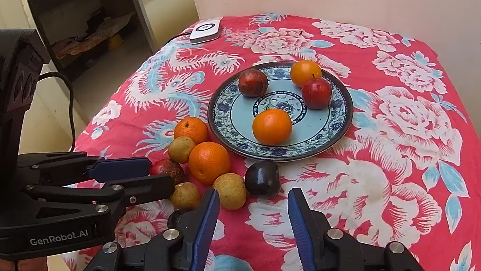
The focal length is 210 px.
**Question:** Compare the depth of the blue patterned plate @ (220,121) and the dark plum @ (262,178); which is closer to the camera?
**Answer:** The dark plum

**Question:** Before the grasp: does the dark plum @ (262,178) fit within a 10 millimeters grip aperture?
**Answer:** No

